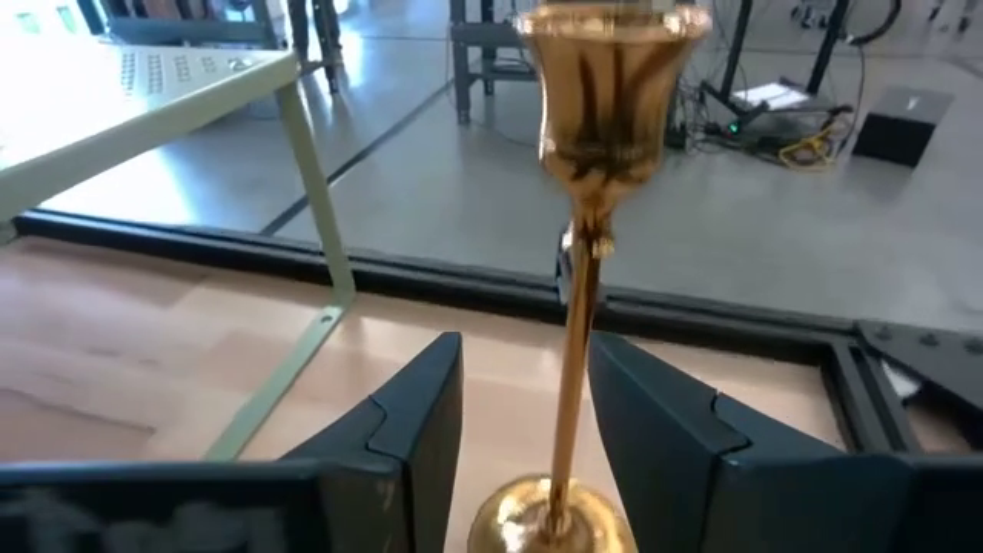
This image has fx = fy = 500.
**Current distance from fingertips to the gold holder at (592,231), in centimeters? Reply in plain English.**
From the end effector fingertips to the gold holder at (592,231) it is 3.0cm.

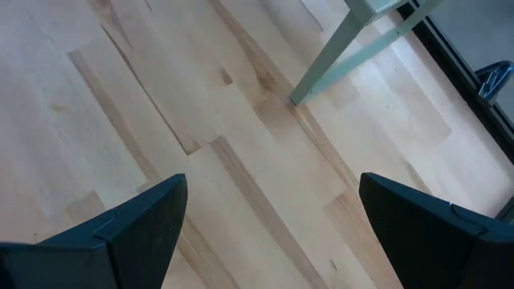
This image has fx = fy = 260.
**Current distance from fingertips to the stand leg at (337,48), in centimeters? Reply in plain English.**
From the end effector fingertips to the stand leg at (337,48) it is 14.5cm.

